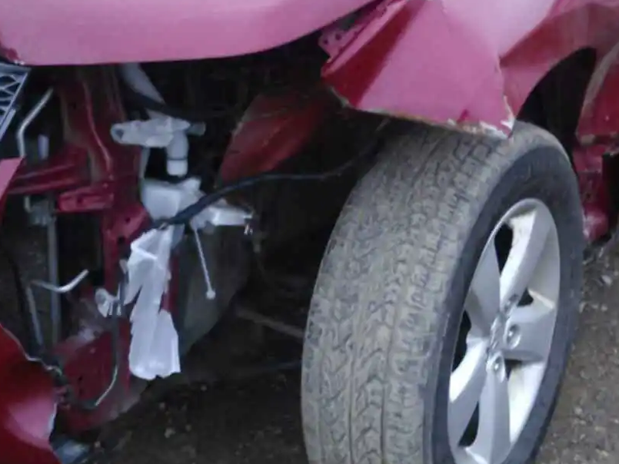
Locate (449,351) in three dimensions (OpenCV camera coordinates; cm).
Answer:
(24, 21, 200)

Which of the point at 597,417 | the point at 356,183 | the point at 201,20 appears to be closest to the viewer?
the point at 201,20

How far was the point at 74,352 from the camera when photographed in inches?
74.2

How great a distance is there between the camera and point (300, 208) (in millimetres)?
2330

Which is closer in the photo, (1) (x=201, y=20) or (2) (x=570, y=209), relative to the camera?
(1) (x=201, y=20)

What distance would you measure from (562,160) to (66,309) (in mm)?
1003

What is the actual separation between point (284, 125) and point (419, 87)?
0.30 metres

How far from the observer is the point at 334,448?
6.60 feet

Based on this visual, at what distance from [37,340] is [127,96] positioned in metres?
0.44

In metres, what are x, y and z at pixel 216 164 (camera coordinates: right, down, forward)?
(-0.17, -0.12, 2.06)

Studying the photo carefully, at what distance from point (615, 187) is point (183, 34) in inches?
54.4

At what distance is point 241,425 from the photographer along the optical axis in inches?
106

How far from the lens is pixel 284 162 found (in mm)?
2125

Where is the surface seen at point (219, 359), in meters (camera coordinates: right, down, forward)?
(-0.18, 0.26, 2.33)

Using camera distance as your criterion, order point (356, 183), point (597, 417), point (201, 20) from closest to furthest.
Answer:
point (201, 20) → point (356, 183) → point (597, 417)

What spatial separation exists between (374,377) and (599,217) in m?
1.02

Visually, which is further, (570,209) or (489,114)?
(570,209)

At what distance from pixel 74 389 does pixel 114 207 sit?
1.03 feet

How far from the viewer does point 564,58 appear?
2147mm

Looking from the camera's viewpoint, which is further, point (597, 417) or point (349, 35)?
point (597, 417)

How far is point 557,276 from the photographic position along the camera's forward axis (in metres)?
2.38

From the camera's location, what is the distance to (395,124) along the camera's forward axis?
2.10m

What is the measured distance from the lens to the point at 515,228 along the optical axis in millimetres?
2243
